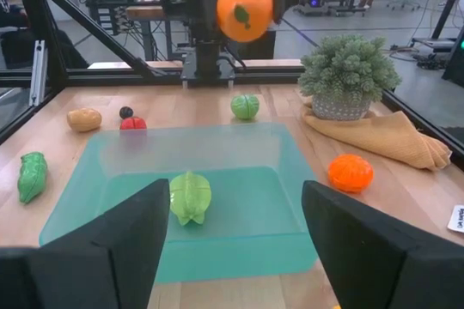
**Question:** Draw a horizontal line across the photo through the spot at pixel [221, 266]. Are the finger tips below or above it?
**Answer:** above

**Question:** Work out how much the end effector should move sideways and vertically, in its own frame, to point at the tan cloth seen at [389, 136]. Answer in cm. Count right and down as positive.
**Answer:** [26.2, 6.9]

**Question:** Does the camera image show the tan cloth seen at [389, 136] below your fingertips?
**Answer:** no

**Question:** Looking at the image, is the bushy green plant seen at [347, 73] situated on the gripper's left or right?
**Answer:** right

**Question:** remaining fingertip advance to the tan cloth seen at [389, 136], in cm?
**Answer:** 30.5

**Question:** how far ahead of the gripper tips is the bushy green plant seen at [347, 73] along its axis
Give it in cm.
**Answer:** 33.1

